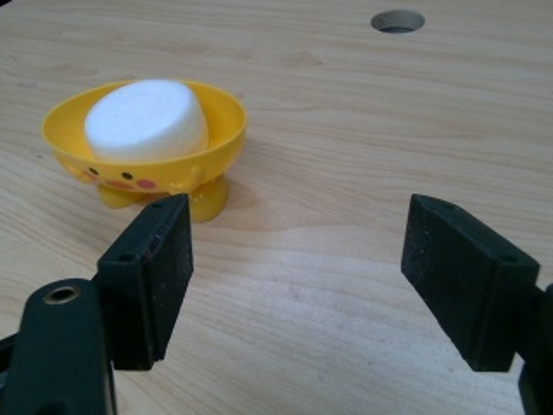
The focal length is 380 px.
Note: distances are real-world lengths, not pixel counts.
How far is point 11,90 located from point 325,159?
1.073 ft

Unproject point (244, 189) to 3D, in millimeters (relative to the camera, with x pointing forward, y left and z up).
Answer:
(241, 21, 12)

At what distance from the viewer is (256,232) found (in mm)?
218

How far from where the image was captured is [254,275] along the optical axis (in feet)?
0.658

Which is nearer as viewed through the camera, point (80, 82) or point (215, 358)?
point (215, 358)

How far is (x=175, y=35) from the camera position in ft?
1.299

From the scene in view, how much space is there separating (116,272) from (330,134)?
0.715 ft

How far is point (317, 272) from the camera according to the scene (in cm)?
19.8

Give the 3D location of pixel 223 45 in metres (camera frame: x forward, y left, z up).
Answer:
(0.369, 0.052, 0.160)

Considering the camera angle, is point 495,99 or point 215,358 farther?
point 495,99

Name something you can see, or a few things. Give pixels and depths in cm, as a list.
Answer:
- white puck (147, 116): 19.6 cm
- yellow bowl (161, 175): 18.7 cm
- table (386, 130): 26.2 cm

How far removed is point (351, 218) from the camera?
21.8cm

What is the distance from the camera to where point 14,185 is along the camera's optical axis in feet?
0.884

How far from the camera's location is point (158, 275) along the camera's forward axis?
0.076 meters

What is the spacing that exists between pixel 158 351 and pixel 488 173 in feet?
0.722

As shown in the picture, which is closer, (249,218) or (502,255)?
(502,255)

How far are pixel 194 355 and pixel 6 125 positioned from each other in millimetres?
285

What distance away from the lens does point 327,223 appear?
0.217m
